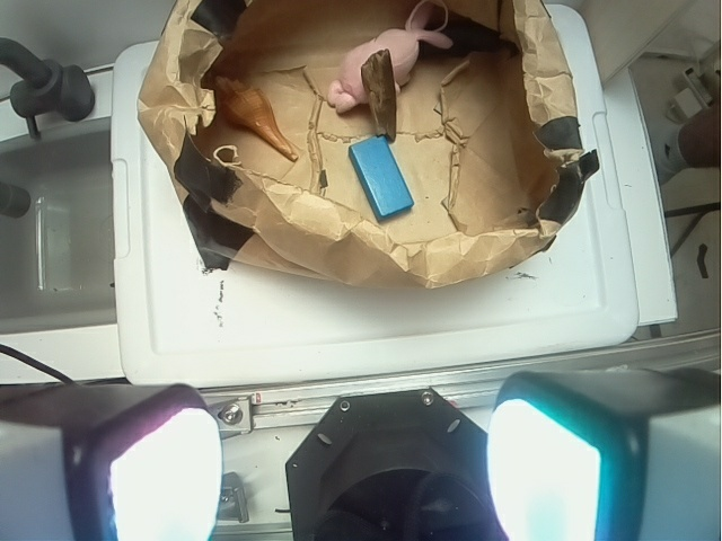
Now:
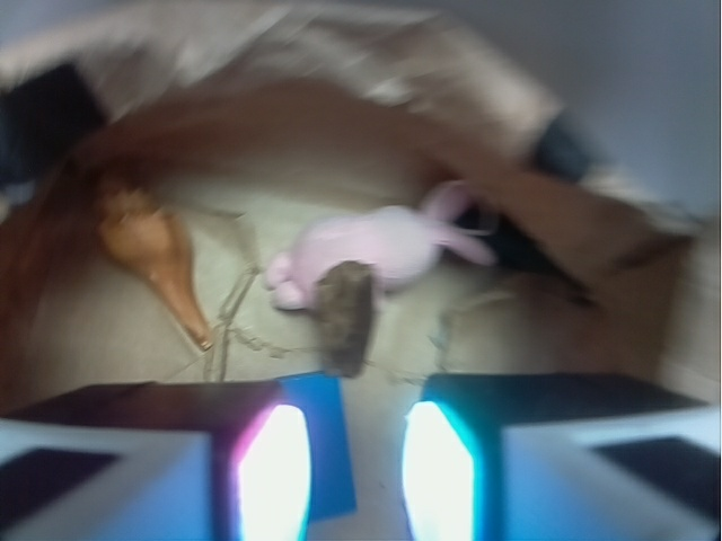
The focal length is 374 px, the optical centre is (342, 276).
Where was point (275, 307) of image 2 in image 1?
[339, 113]
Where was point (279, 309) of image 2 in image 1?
[341, 114]
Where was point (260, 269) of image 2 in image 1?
[323, 98]
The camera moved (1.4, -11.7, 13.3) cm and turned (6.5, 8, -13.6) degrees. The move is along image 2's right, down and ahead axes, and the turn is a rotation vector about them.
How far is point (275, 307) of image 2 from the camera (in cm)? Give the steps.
Match in image 1: (339, 113)
Lens distortion: small
Without the rotation = (339, 113) rotated by (-6.5, -8, 13.6) degrees = (320, 158)
Disparity in y = 158 - 307 = -149 px
Pixels from centre = 158 - 276 = -118 px
Depth = (focal length * move down - pixels from centre * move ahead) / disparity = (374 * (-11.7) - (-118) * 13.3) / (-149) = (-4375.8 - (-1569.4)) / (-149) = -2806.4 / (-149) = 18.8 cm
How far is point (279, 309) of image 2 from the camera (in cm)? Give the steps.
Match in image 1: (341, 114)
Lens distortion: small
Without the rotation = (341, 114) rotated by (-6.5, -8, 13.6) degrees = (322, 160)
Disparity in y = 160 - 309 = -149 px
Pixels from centre = 160 - 276 = -116 px
Depth = (focal length * move down - pixels from centre * move ahead) / disparity = (374 * (-11.7) - (-116) * 13.3) / (-149) = (-4375.8 - (-1542.8)) / (-149) = -2833 / (-149) = 19.0 cm
